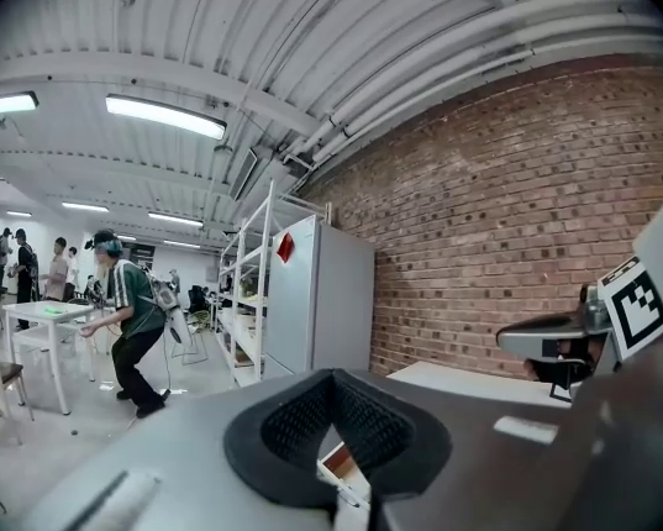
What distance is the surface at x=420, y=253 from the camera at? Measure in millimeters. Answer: 1094mm
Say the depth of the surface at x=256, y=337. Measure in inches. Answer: 48.1in
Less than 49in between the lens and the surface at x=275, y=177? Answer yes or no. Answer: No
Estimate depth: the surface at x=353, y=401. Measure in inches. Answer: 3.1in
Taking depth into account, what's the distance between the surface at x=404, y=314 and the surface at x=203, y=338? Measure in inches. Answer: 156.0in
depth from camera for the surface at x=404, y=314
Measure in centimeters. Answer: 110.5cm
